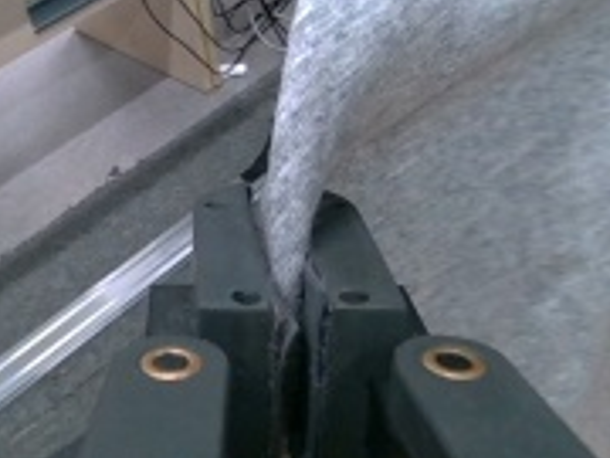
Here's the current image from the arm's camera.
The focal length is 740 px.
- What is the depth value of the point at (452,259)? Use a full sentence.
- The point at (452,259) has a depth from the camera of 0.151 m.
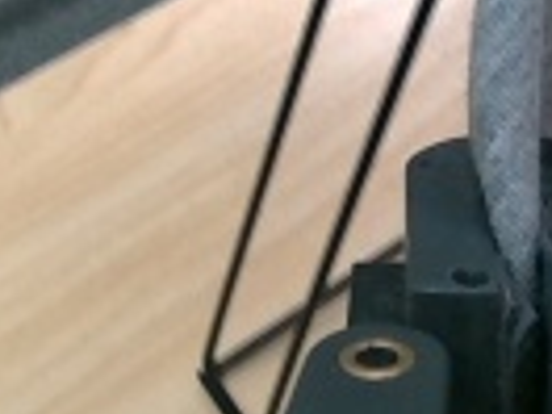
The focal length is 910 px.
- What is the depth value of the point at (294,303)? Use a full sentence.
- The point at (294,303) has a depth from the camera of 0.281 m.
